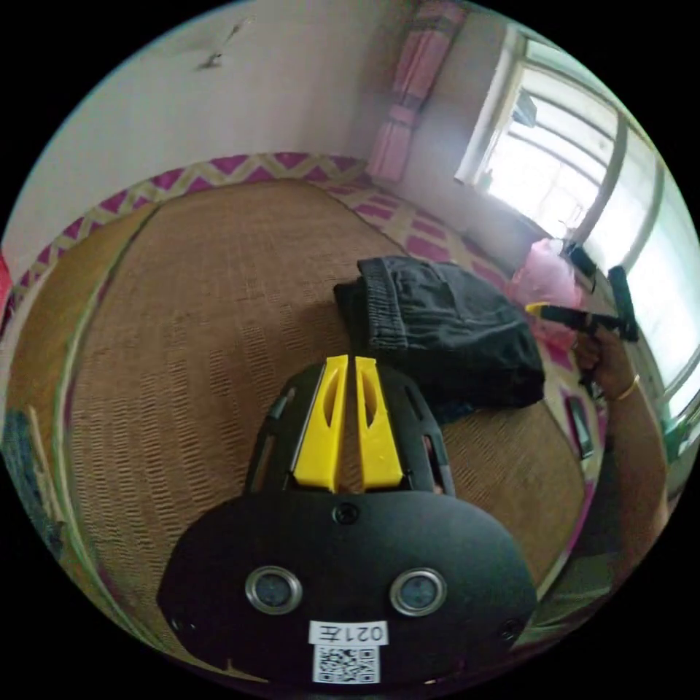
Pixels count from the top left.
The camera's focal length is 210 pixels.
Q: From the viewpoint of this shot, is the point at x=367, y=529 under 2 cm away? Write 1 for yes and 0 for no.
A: 0
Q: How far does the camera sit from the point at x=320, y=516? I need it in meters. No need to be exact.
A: 0.05 m
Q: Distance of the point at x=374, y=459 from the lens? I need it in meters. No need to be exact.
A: 0.07 m
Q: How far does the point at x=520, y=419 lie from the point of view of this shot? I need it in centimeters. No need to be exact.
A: 25 cm
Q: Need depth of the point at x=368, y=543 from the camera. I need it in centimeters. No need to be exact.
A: 4 cm
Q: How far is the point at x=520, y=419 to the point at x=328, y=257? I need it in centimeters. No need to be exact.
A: 48 cm
